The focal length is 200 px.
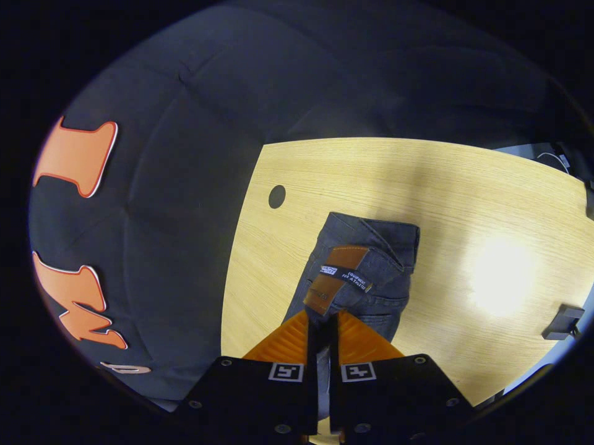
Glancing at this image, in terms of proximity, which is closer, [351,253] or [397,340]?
[351,253]

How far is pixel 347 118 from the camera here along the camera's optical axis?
20.13 inches

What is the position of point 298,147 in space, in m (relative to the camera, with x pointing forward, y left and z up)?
(0.412, 0.000, 0.189)

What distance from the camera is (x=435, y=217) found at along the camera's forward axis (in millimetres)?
209

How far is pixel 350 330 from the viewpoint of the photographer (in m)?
0.099

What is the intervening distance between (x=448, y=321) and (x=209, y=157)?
1.723 ft

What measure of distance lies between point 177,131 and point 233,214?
0.878ft

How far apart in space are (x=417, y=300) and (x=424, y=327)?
48mm

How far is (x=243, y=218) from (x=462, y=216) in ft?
1.510

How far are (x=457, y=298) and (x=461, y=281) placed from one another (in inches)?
1.01

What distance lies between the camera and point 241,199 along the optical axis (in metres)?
0.480

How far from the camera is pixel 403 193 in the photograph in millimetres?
246

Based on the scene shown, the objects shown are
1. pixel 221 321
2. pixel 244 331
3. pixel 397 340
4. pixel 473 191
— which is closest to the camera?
pixel 473 191

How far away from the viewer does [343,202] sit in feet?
1.023

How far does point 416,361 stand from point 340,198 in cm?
28.8

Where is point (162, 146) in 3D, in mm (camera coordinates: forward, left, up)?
(290, 264, 164)

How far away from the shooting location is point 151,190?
306mm

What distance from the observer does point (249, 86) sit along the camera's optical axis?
327mm

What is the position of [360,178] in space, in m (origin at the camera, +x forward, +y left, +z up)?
(0.298, -0.100, 0.081)

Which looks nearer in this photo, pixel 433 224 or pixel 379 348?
pixel 379 348

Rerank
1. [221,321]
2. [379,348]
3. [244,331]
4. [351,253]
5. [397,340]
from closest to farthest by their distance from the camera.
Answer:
1. [379,348]
2. [351,253]
3. [397,340]
4. [244,331]
5. [221,321]

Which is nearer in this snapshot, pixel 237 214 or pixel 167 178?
pixel 167 178

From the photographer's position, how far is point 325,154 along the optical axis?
35.7cm
